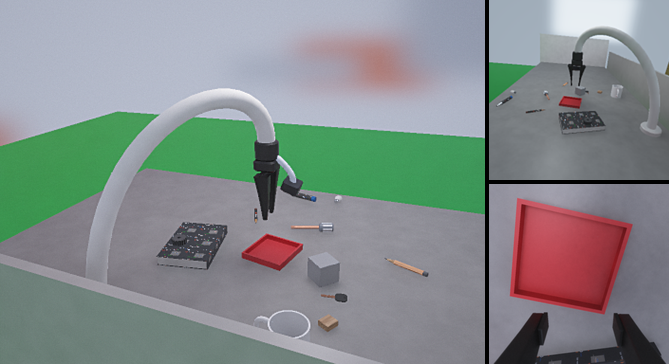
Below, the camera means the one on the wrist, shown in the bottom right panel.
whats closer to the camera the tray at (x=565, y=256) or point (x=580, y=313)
The tray at (x=565, y=256)
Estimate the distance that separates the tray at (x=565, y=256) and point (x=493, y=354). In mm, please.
197 millimeters
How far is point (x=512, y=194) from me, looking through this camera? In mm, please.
171 millimeters
